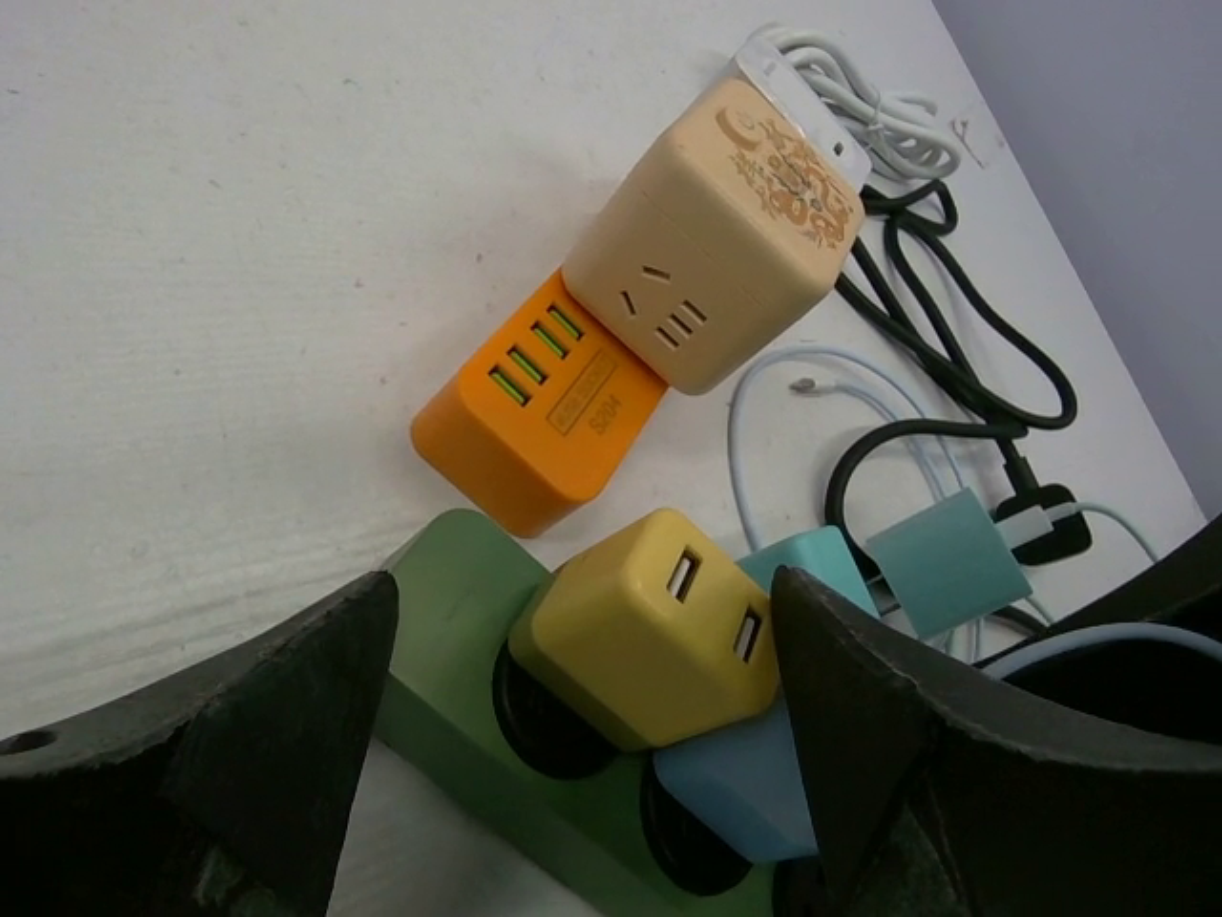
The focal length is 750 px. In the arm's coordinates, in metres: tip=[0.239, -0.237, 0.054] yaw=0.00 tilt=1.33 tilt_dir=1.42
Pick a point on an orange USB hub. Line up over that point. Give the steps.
Orange USB hub: at (541, 415)
Where the gripper would land: (581, 587)
Error right in the image: about 0.003 m
Error up in the image: about 0.053 m
Image right, in the arm's axes = (cos(yaw), sin(yaw)) = (cos(0.00), sin(0.00)) = (1.000, 0.000)
Image up, in the arm's axes = (-sin(yaw), cos(yaw)) = (0.000, 1.000)
Move = error right * image right + error up * image up = 0.003 * (1.000, 0.000) + 0.053 * (0.000, 1.000) = (0.003, 0.053) m
Goal = tip + move = (0.239, -0.237) + (0.003, 0.053) = (0.242, -0.184) m
Distance to move = sqrt(0.003^2 + 0.053^2) = 0.053 m
Lined up before the move (within 0.02 m)? 0.053 >= 0.02, so no
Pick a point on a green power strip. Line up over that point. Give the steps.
Green power strip: at (464, 577)
Where the gripper would land: (581, 587)
Error right in the image: about -0.013 m
Error up in the image: about 0.007 m
Image right, in the arm's axes = (cos(yaw), sin(yaw)) = (cos(0.00), sin(0.00)) = (1.000, 0.000)
Image up, in the arm's axes = (-sin(yaw), cos(yaw)) = (0.000, 1.000)
Move = error right * image right + error up * image up = -0.013 * (1.000, 0.000) + 0.007 * (0.000, 1.000) = (-0.013, 0.007) m
Goal = tip + move = (0.239, -0.237) + (-0.013, 0.007) = (0.226, -0.230) m
Distance to move = sqrt((-0.013)^2 + 0.007^2) = 0.015 m
Lined up before the move (within 0.02 m)? 0.015 < 0.02, so yes
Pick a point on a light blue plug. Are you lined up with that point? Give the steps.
Light blue plug: at (736, 774)
Where the gripper would land: (581, 587)
Error right in the image: about 0.036 m
Error up in the image: about -0.034 m
Image right, in the arm's axes = (cos(yaw), sin(yaw)) = (cos(0.00), sin(0.00)) = (1.000, 0.000)
Image up, in the arm's axes = (-sin(yaw), cos(yaw)) = (0.000, 1.000)
Move = error right * image right + error up * image up = 0.036 * (1.000, 0.000) + (-0.034) * (0.000, 1.000) = (0.036, -0.034) m
Goal = tip + move = (0.239, -0.237) + (0.036, -0.034) = (0.275, -0.271) m
Distance to move = sqrt(0.036^2 + (-0.034)^2) = 0.050 m
Lined up (within 0.02 m)? 0.050 >= 0.02, so no
